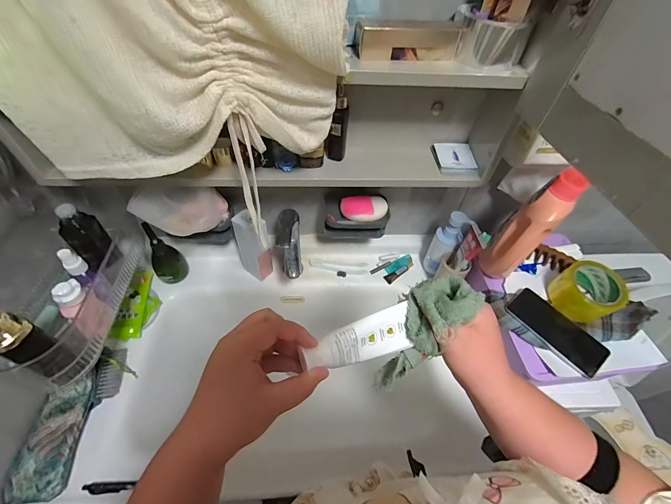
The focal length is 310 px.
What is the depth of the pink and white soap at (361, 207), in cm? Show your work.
Edge pixels: (339, 208), (388, 208)
True span ≈ 9.8 cm
Span in the image = 388 - 339 = 49 px
Distance from the camera = focal length · true span / span in the image = 310 · 9.8 / 49 = 62.0 cm
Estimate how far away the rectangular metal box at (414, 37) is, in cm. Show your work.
Edge pixels: (354, 40), (459, 40)
True span ≈ 13.5 cm
Span in the image = 459 - 354 = 105 px
Distance from the camera = focal length · true span / span in the image = 310 · 13.5 / 105 = 39.9 cm
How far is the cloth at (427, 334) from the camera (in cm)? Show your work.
Edge pixels: (468, 284), (375, 386)
True span ≈ 13.2 cm
Span in the image = √((468 - 375)² + (386 - 284)²) = 138 px
Distance from the camera = focal length · true span / span in the image = 310 · 13.2 / 138 = 29.7 cm
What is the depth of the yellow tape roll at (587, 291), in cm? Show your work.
Edge pixels: (546, 291), (628, 291)
True span ≈ 15.4 cm
Span in the image = 628 - 546 = 82 px
Distance from the camera = focal length · true span / span in the image = 310 · 15.4 / 82 = 58.2 cm
